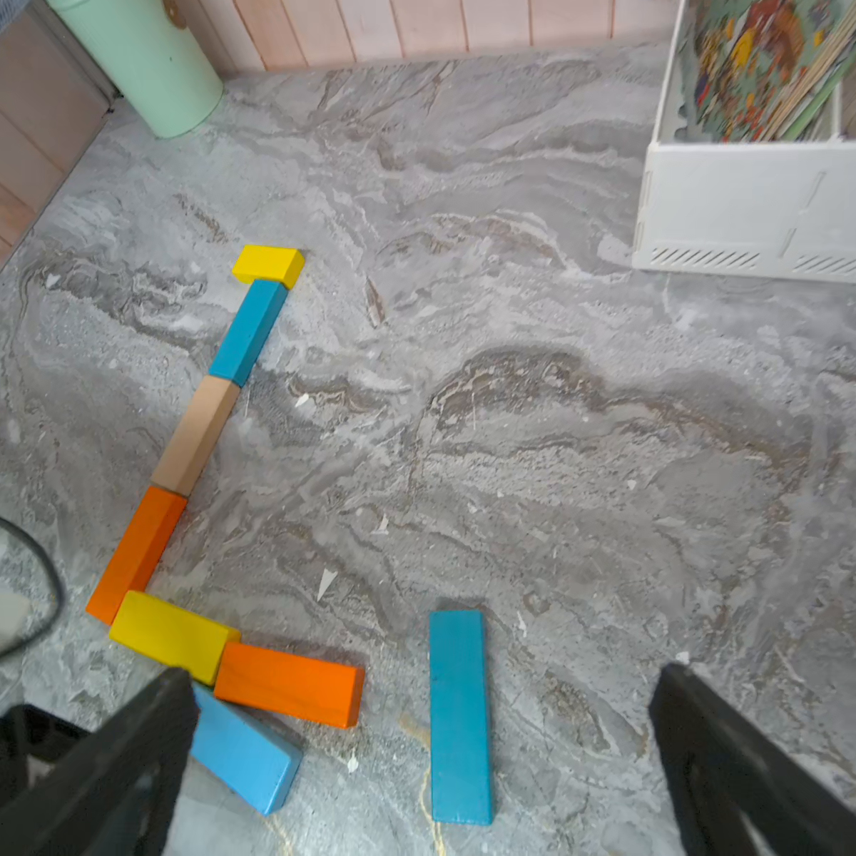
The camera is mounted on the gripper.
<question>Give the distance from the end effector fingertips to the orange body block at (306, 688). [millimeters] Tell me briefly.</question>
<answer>The distance separating the orange body block at (306, 688) from the fingertips is 216 millimeters.</answer>
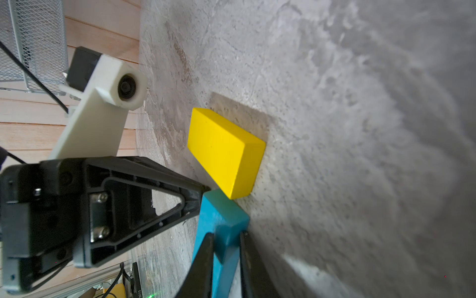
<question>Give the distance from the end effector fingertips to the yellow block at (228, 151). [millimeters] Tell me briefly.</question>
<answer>The distance separating the yellow block at (228, 151) from the fingertips is 50 millimeters.</answer>
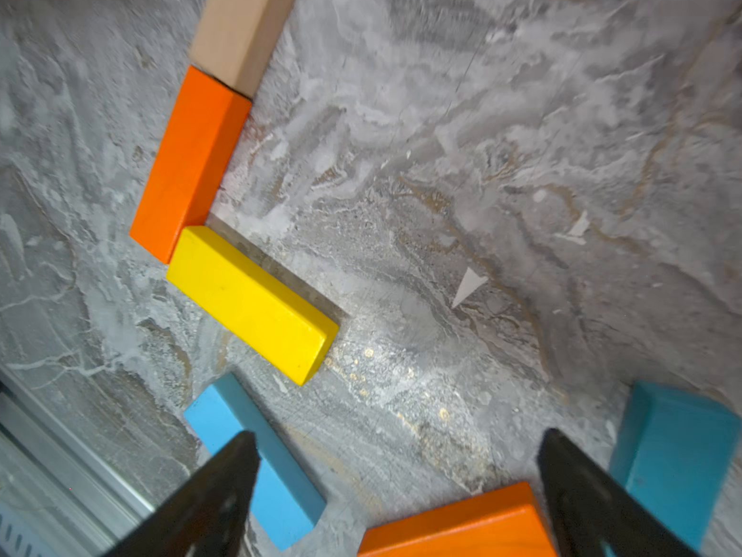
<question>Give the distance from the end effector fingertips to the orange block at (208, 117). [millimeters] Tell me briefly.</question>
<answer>The distance separating the orange block at (208, 117) from the fingertips is 158 millimeters.</answer>
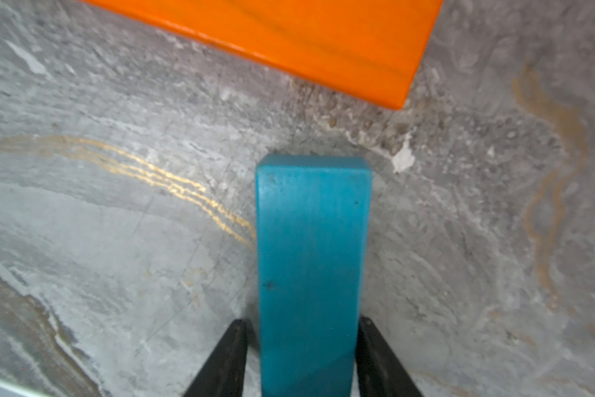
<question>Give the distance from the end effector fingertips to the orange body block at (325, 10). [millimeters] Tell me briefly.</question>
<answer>The distance separating the orange body block at (325, 10) from the fingertips is 93 millimeters.</answer>
